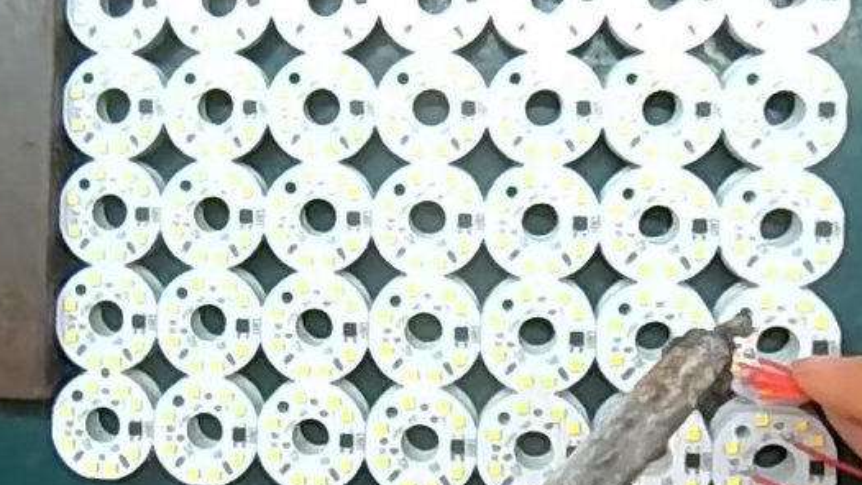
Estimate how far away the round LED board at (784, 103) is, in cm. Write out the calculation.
Edges: (720, 108), (847, 108)
True size ~ 3.3 cm
Apparent size = 847 - 720 = 127 px
Focal length ~ 960 px
Depth = focal length * true size / apparent size = 960 * 3.3 / 127 = 24.9 cm
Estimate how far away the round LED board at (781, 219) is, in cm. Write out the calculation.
Edges: (719, 227), (845, 227)
True size ~ 3.3 cm
Apparent size = 845 - 719 = 126 px
Depth = focal length * true size / apparent size = 960 * 3.3 / 126 = 25.1 cm
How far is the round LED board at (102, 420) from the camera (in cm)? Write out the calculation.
Edges: (104, 372), (104, 482)
True size ~ 3.2 cm
Apparent size = 482 - 372 = 110 px
Depth = focal length * true size / apparent size = 960 * 3.2 / 110 = 27.9 cm
